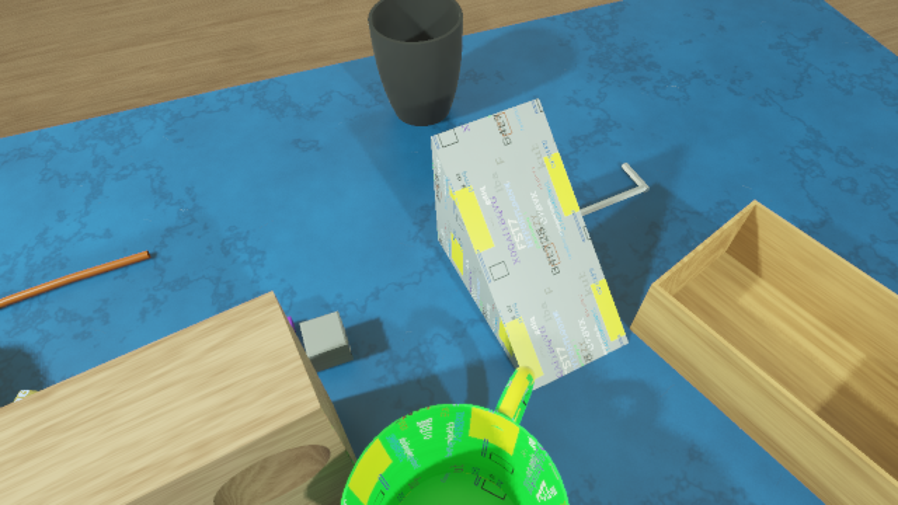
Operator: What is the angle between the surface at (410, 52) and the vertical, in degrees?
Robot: 1
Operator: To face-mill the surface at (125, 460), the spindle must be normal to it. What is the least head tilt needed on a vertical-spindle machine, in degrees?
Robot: 0
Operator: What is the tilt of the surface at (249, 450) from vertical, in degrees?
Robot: 1
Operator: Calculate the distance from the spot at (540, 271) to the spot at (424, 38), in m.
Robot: 0.24
